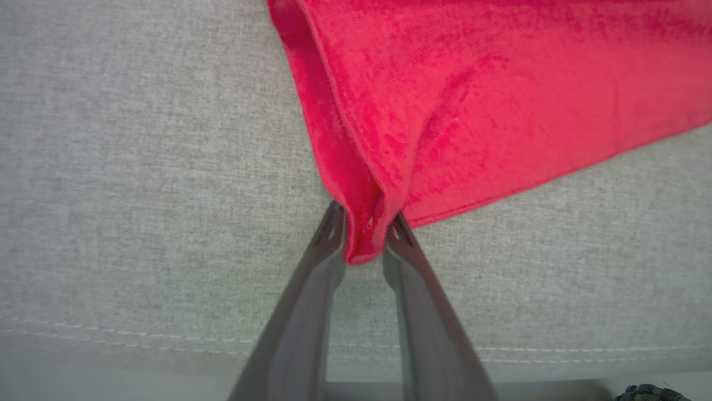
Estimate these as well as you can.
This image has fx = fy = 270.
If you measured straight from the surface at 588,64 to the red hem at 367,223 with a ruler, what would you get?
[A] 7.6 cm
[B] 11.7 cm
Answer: B
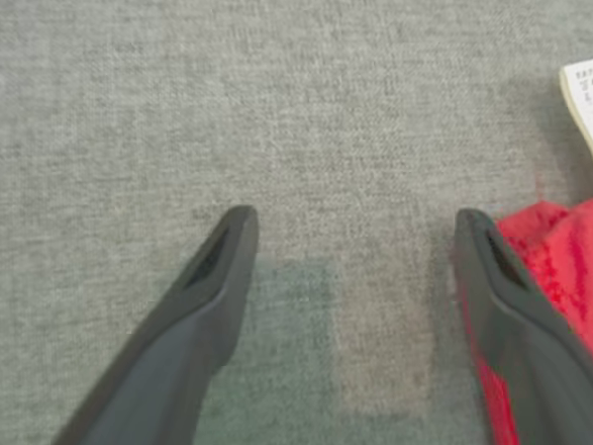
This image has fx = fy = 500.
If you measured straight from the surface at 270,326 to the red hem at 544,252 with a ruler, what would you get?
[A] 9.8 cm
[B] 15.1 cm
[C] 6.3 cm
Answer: C
